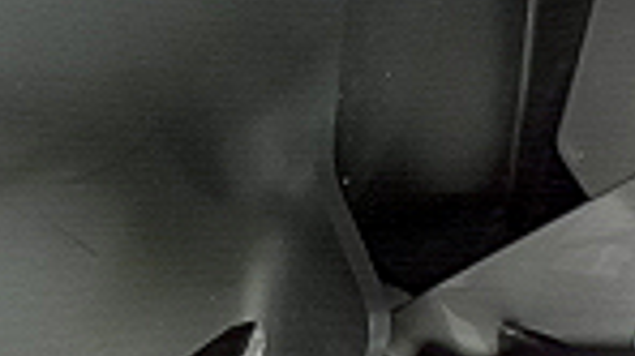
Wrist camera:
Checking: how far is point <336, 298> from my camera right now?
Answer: Approximately 15.4cm.
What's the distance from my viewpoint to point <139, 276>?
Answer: Approximately 13.5cm.
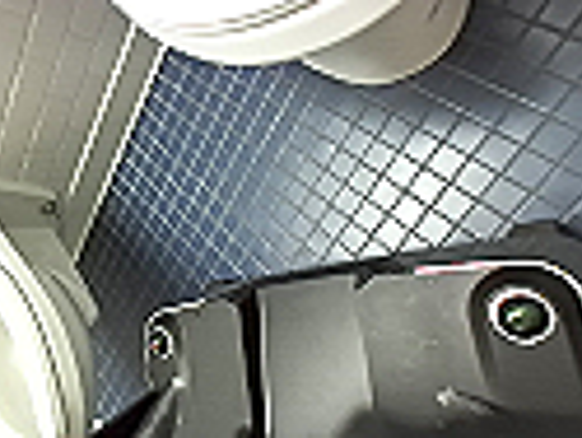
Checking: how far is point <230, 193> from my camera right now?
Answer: Approximately 95.7cm.
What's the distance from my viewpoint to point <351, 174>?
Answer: Approximately 81.2cm.
